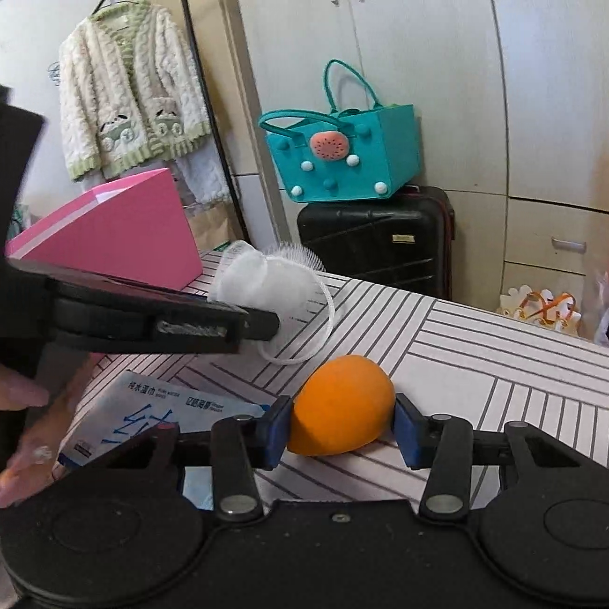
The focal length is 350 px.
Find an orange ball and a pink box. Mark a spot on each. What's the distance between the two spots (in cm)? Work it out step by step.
Orange ball: at (345, 404), depth ≈ 12.7 cm
Pink box: at (129, 229), depth ≈ 23.7 cm
Offset in the image plane ≈ 20.3 cm
Depth offset = 23.7 - 12.7 = 11.0 cm
Straight-line distance = √(offset in the image plane² + depth offset²) = √(20.3² + 11.0²) = 23.1 cm
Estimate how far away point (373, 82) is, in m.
0.720
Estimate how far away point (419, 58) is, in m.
0.631
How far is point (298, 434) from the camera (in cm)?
12.9
